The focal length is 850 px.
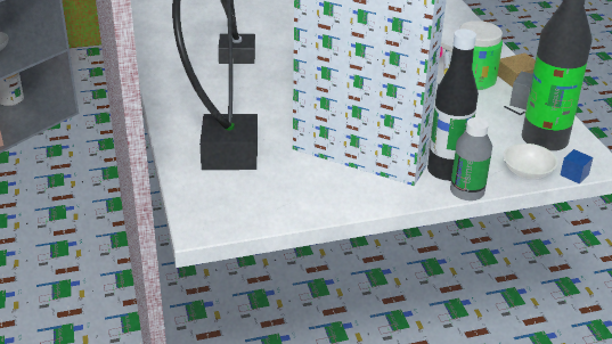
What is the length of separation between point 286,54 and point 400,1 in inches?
19.86

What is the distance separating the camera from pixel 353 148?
4.202ft

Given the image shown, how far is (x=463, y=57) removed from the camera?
1173 mm

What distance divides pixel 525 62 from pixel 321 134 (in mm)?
455

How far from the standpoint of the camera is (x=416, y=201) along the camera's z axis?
123.9cm

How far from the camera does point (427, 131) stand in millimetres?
1251

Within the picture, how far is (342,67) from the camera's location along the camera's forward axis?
1211mm

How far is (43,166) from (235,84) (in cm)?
132.7

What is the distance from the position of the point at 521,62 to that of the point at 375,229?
500 millimetres

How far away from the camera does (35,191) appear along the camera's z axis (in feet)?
8.302

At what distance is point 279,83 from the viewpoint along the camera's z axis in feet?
4.929

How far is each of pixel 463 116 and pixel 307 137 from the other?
9.63 inches

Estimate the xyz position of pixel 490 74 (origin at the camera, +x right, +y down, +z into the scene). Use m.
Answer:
(0.322, -0.170, 1.478)

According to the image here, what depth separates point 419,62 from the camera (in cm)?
114.8

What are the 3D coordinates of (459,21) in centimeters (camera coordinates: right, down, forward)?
(31.3, -30.7, 171.9)

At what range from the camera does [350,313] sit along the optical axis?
7.067 ft

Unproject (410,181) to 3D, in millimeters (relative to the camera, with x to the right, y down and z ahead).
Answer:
(156, 14, 1265)
